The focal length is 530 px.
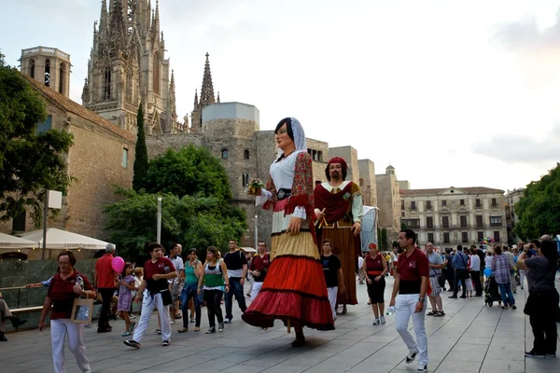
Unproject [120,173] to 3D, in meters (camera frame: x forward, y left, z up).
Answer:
(37.62, 11.32, 0.90)

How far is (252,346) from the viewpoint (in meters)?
8.27

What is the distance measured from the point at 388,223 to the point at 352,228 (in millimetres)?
69684

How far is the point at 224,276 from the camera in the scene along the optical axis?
1044 cm

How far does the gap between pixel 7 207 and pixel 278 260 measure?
718 inches

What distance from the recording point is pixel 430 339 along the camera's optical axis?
8.67m

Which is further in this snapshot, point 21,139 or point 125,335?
point 21,139

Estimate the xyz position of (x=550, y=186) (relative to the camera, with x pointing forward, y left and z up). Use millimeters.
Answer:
(54312, -27738, -48)

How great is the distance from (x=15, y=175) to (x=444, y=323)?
717 inches

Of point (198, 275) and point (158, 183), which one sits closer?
point (198, 275)

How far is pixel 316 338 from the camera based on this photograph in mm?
8758

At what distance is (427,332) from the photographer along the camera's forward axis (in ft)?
31.2

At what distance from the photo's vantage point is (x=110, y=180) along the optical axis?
36031 millimetres

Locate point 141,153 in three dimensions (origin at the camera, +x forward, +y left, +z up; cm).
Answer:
(4366, 1144, 273)

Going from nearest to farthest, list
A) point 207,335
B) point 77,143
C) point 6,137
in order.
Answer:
point 207,335 → point 6,137 → point 77,143

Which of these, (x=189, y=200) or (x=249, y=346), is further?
(x=189, y=200)

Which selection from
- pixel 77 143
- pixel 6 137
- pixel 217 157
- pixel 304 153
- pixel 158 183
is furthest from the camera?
pixel 217 157

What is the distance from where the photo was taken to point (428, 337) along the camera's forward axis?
8977mm

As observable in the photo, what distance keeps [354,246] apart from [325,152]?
50.5 m

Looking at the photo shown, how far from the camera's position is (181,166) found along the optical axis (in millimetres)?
43688

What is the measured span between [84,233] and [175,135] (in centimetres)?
2290

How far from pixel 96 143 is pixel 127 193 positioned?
4.00m

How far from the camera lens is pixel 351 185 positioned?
34.2 ft
